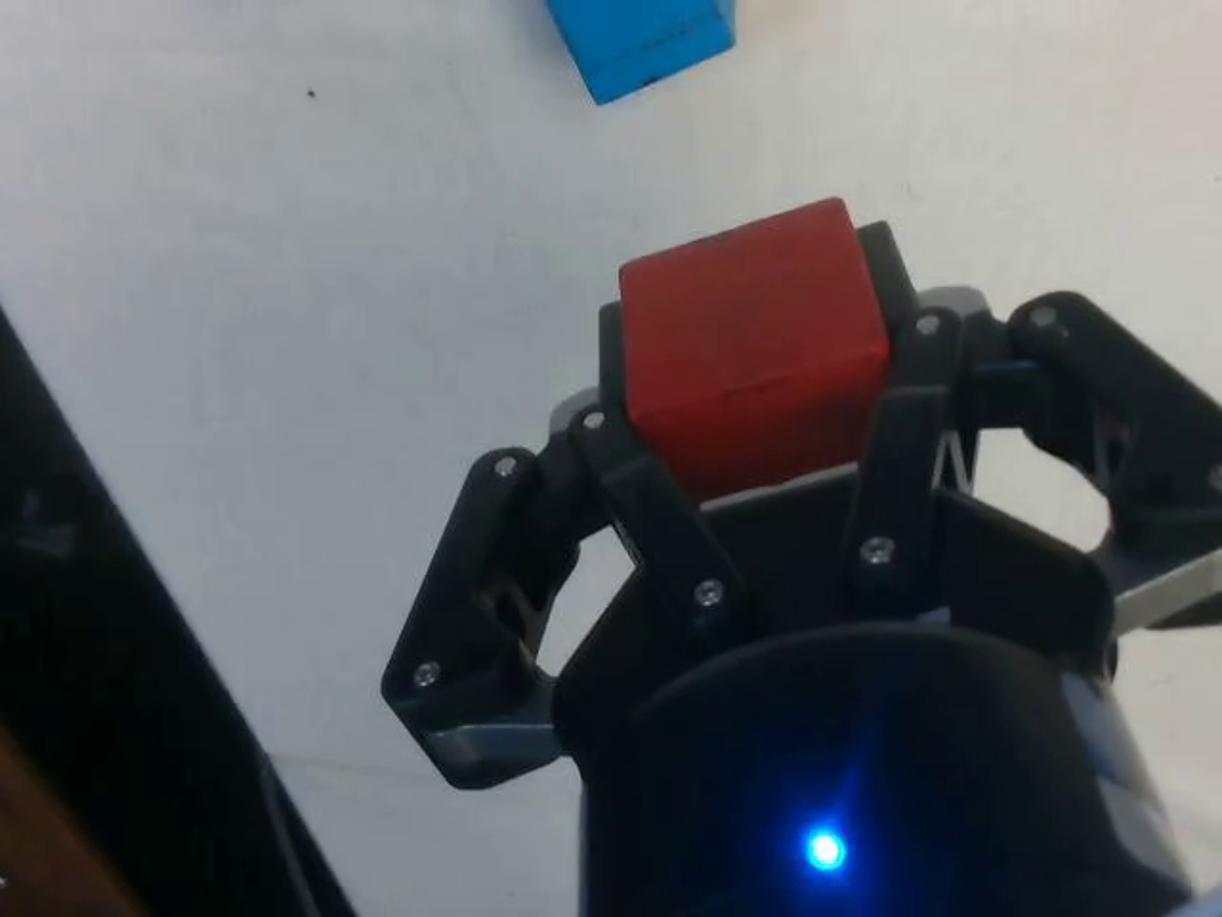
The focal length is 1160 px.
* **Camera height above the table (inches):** 16.5
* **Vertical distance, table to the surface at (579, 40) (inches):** 1.9
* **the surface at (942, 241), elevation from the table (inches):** 0.0
